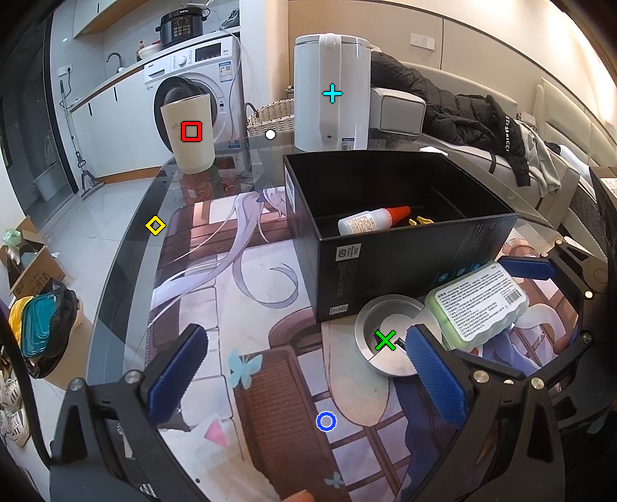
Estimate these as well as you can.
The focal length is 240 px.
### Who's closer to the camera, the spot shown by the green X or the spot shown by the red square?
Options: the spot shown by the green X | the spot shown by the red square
the spot shown by the green X

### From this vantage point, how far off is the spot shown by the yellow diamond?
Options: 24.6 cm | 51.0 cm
24.6 cm

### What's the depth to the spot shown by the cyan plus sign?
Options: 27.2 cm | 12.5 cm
27.2 cm

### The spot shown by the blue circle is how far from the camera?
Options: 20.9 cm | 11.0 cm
11.0 cm

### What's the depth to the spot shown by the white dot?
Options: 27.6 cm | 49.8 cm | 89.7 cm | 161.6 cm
49.8 cm

